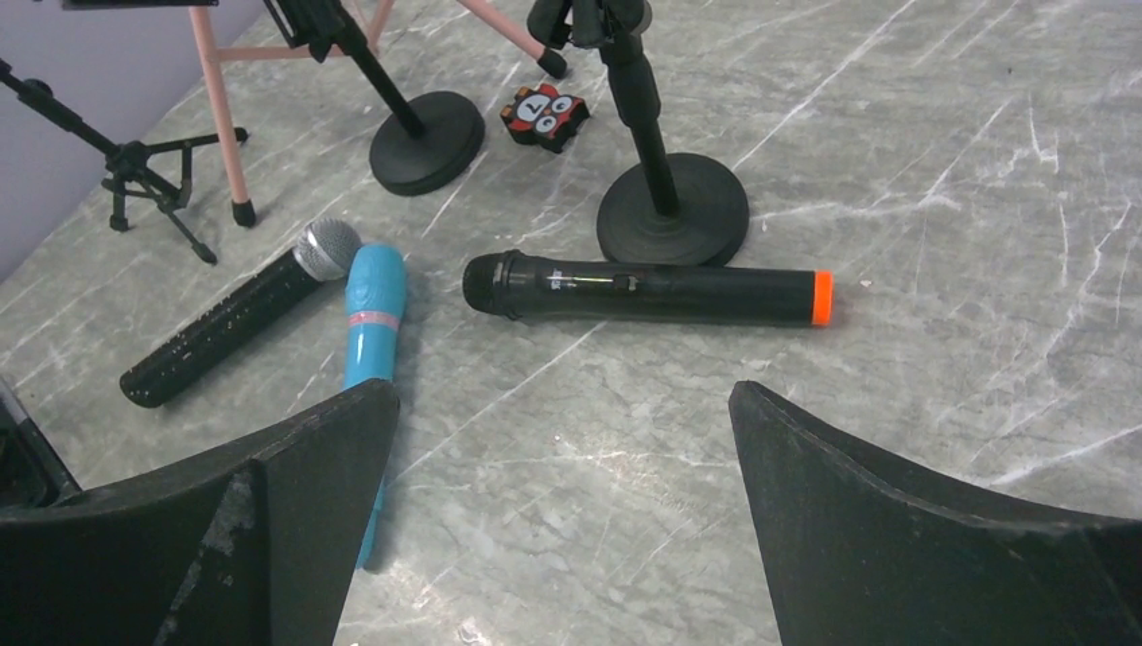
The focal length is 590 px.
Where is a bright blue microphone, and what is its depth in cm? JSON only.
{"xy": [375, 288], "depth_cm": 43.7}
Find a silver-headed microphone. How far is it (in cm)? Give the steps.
Location: (315, 263)
Edges: (137, 403), (353, 229)
Size in the image = sqrt((353 - 137)^2 + (403 - 229)^2) = 277 px
Actual size ≈ 23.3 cm
Depth = focal length * actual size / size in the image = 590 * 23.3 / 277 = 49.6 cm
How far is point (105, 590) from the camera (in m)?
0.061
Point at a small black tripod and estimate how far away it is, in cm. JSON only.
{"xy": [128, 155], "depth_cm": 56.2}
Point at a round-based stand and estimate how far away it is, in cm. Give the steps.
Location: (422, 162)
Edges: (380, 181), (474, 105)
Size in the image = sqrt((474 - 380)^2 + (181 - 105)^2) = 121 px
Actual size ≈ 11.1 cm
Depth = focal length * actual size / size in the image = 590 * 11.1 / 121 = 54.1 cm
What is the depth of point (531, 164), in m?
0.502
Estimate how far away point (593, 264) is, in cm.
38.9
